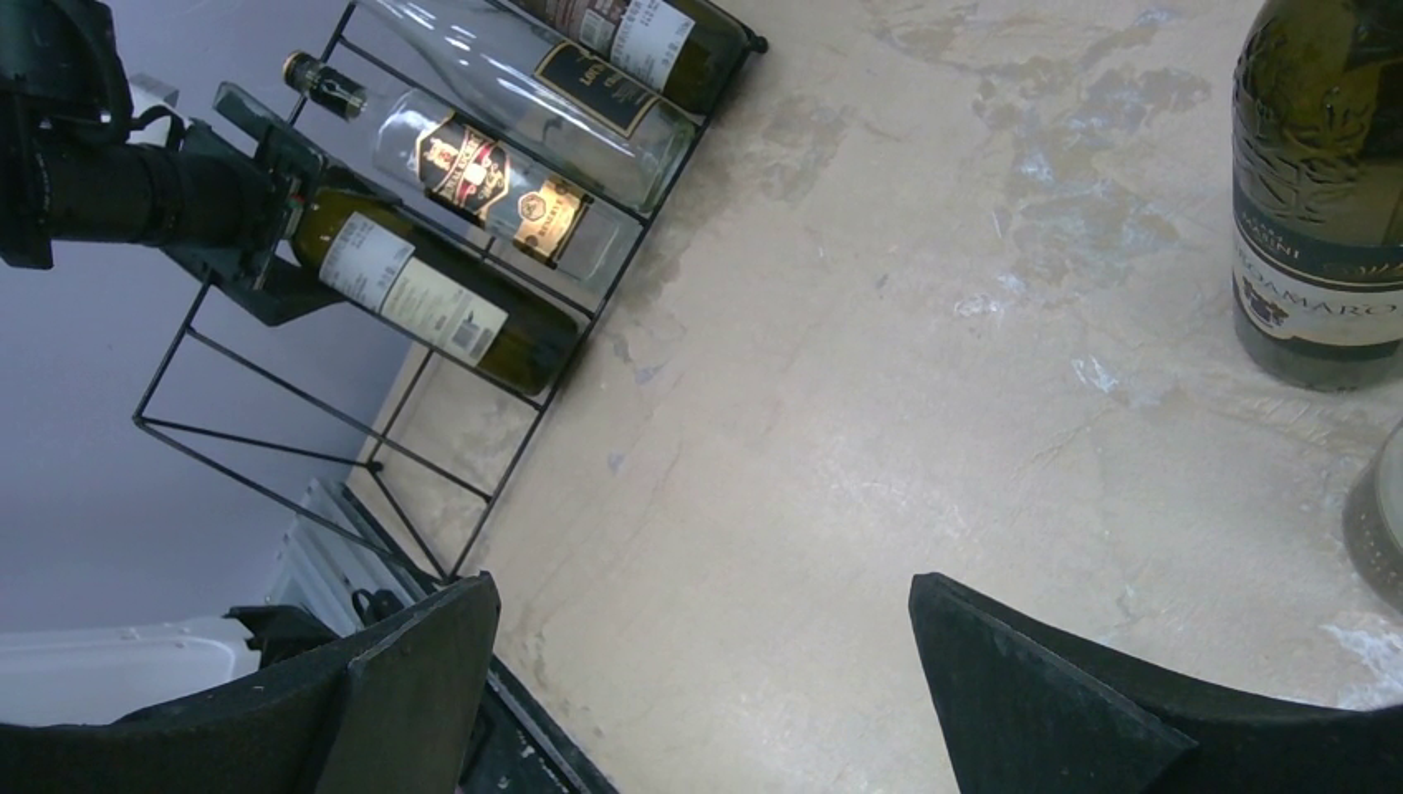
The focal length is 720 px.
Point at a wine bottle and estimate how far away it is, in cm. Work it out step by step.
Position in the image: (383, 260)
Edge pixels: (407, 329), (456, 249)
Apparent size = sqrt((456 - 407)**2 + (329 - 249)**2) = 94 px
Physical size ~ 7.0 cm
Distance = focal length * physical size / apparent size = 720 * 7.0 / 94 = 53.6 cm
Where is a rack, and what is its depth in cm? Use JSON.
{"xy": [162, 429], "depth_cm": 66.0}
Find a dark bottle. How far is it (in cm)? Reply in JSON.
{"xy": [674, 42], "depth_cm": 51.5}
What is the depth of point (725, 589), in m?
0.459
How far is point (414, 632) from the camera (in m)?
0.103
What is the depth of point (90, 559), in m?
0.661
